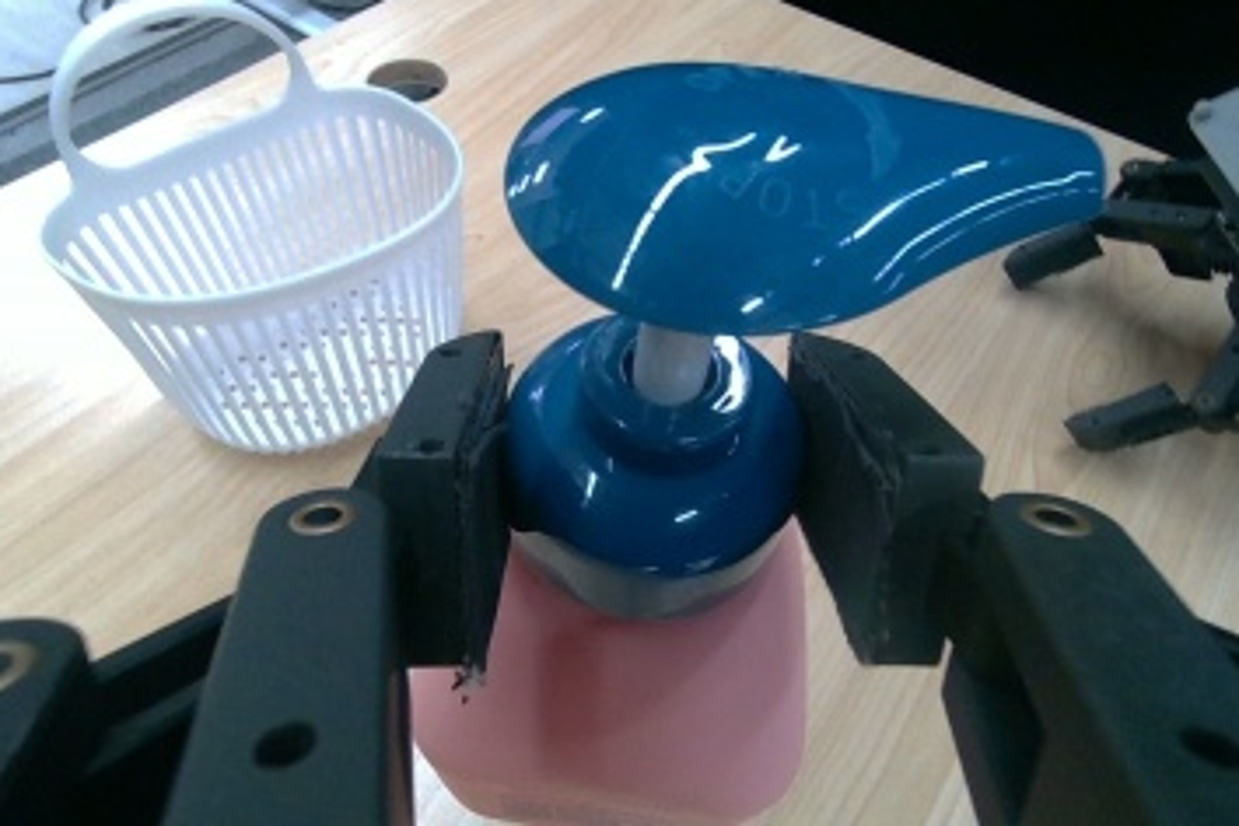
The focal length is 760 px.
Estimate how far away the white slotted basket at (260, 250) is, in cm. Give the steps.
Physical size ≈ 12.7 cm
Edge pixels: (154, 379), (318, 90)
Size in pixels = √((318 - 154)² + (379 - 90)²) = 332 px
Depth = focal length × physical size / size in pixels = 760 × 12.7 / 332 = 29.1 cm
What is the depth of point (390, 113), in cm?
30.2
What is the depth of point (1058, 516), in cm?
7.3
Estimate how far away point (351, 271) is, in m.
0.243
